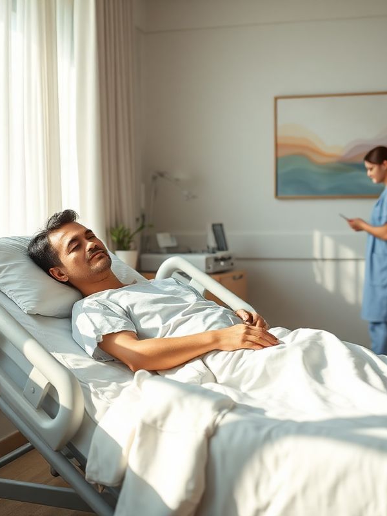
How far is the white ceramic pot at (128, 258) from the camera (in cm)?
390.2
